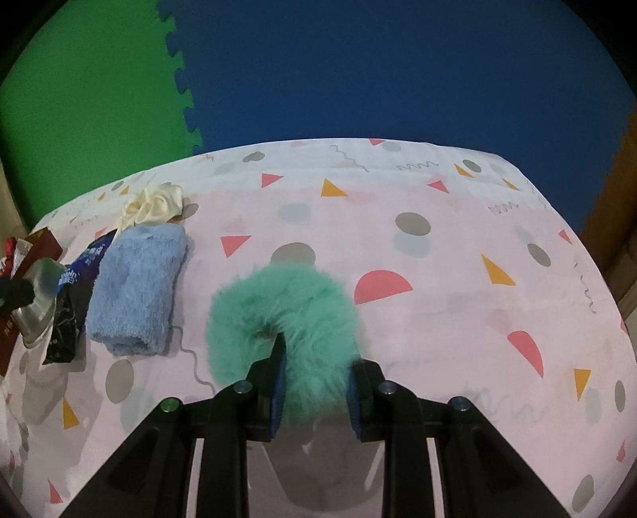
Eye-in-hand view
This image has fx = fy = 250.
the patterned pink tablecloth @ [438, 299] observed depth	143 millimetres
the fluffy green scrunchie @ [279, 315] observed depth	116 millimetres
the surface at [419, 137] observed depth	320 millimetres
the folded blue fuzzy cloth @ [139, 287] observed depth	130 millimetres
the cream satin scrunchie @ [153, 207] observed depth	196 millimetres
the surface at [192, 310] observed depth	149 millimetres
